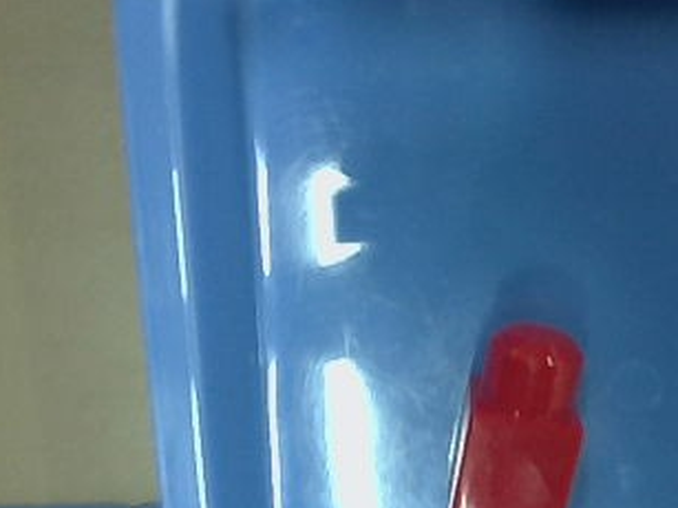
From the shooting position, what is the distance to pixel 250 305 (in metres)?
0.312

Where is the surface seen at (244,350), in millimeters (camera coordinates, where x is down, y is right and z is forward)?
(29, -28, 311)

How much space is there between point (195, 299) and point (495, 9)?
116 mm

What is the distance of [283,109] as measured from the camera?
30.4 centimetres

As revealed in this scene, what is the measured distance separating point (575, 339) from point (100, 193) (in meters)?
0.151

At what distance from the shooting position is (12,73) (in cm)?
32.3

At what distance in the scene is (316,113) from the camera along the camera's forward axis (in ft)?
0.992

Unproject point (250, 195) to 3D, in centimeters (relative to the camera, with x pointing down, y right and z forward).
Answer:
(-1.7, -2.5, 30.7)

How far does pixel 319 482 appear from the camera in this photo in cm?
32.6

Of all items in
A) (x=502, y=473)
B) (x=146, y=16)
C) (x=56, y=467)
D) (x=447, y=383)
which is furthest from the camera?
(x=56, y=467)

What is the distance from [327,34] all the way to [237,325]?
88mm

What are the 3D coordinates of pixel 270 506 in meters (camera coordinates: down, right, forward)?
(0.082, -0.022, 0.329)

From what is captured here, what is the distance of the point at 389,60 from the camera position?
0.298 meters

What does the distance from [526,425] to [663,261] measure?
0.065 meters

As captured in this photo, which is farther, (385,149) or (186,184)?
(385,149)

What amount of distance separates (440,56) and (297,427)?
12.1 centimetres

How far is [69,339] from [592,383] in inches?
6.61

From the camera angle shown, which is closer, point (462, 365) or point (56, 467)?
point (462, 365)

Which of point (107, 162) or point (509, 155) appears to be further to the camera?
point (107, 162)

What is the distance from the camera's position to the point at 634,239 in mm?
298

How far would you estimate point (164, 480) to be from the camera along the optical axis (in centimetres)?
30.1

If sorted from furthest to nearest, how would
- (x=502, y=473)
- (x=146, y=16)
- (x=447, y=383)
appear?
1. (x=447, y=383)
2. (x=502, y=473)
3. (x=146, y=16)

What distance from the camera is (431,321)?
308 millimetres
